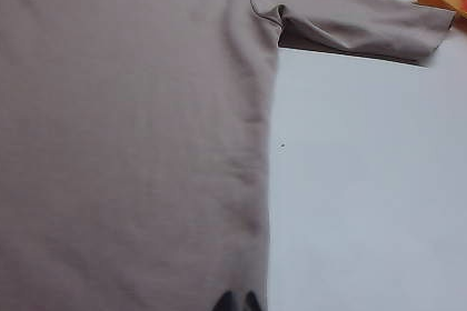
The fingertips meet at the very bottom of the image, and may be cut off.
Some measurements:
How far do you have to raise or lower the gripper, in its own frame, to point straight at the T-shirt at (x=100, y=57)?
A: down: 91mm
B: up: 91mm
A: down: 91mm
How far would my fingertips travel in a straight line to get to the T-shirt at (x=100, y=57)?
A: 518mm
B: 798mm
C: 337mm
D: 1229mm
C: 337mm
